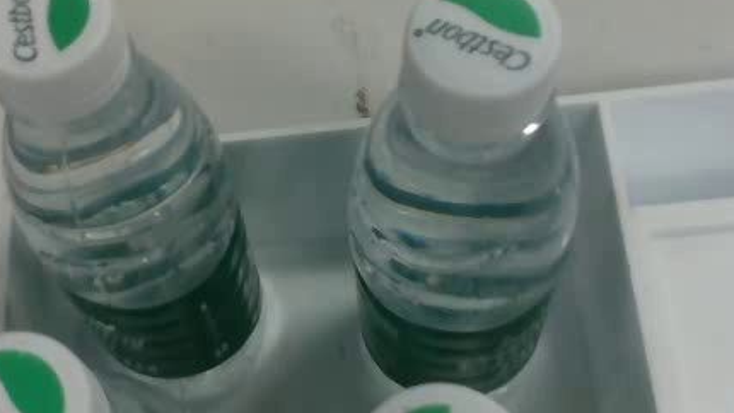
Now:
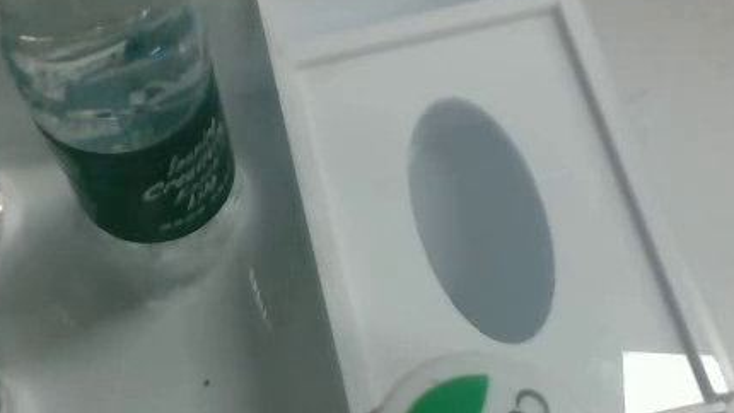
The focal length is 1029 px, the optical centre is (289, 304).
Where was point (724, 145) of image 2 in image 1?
out of view
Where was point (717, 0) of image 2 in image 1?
out of view
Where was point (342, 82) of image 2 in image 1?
[703, 262]
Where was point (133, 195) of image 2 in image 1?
[448, 363]
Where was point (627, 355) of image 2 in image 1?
out of view
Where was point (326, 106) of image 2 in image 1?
[683, 289]
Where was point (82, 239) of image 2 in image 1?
[345, 364]
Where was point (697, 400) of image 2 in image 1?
out of view
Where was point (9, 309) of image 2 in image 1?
out of view
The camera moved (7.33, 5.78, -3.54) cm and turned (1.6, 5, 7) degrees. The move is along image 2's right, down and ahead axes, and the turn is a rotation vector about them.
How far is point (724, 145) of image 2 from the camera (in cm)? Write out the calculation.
In image 1: out of view, so can't triangulate
Estimated depth ≈ 40.6 cm
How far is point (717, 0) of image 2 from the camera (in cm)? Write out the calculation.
In image 1: out of view, so can't triangulate
Estimated depth ≈ 43.4 cm
